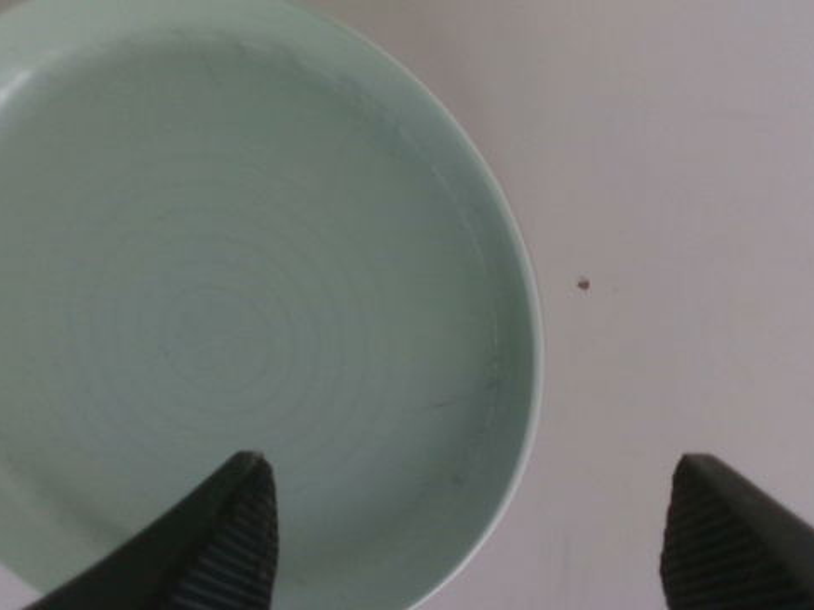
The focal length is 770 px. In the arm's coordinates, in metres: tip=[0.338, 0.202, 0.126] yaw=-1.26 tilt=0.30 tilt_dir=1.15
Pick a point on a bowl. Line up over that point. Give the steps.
Bowl: pixel (209, 305)
Going straight down, the gripper lands at: (528, 372)
Error right in the image ≈ -0.092 m
Error up in the image ≈ 0.014 m
Image right, in the arm's axes = (cos(yaw), sin(yaw)) = (cos(-1.26), sin(-1.26)) = (0.306, -0.952)
Image up, in the arm's axes = (-sin(yaw), cos(yaw)) = (0.952, 0.306)
Move = error right · image right + error up · image up = -0.092 · (0.306, -0.952) + 0.014 · (0.952, 0.306) = (-0.015, 0.092) m
Target = tip + move = (0.338, 0.202) + (-0.015, 0.092) = (0.323, 0.294) m
Length of the move = √((-0.015)² + 0.092²) = 0.093 m
Lined up before moving (within 0.02 m)? 0.093 ≥ 0.02, so no
